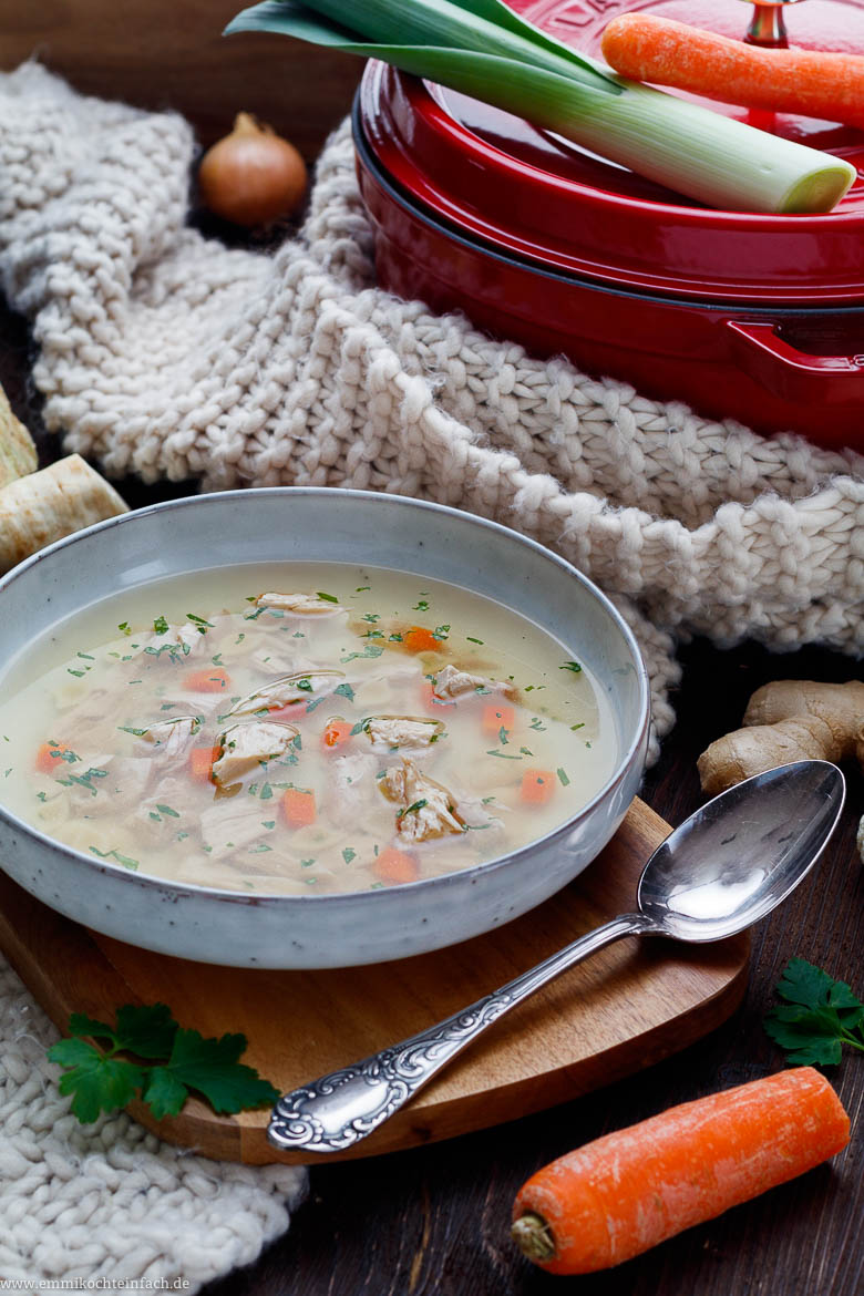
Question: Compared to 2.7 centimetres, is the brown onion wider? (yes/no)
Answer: yes

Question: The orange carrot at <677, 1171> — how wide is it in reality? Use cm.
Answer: A grasp on the orange carrot at <677, 1171> requires a jaw opening of about 2.9 centimetres.

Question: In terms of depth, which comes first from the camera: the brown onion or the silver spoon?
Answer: Of the brown onion and the silver spoon, the one in front from the camera's view is the silver spoon.

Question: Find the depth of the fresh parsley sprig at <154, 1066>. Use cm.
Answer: From where the picture was taken, the fresh parsley sprig at <154, 1066> is about 55.6 centimetres away.

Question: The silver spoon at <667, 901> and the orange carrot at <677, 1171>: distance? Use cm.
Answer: The 3D distance between the silver spoon at <667, 901> and the orange carrot at <677, 1171> comes to 8.7 centimetres.

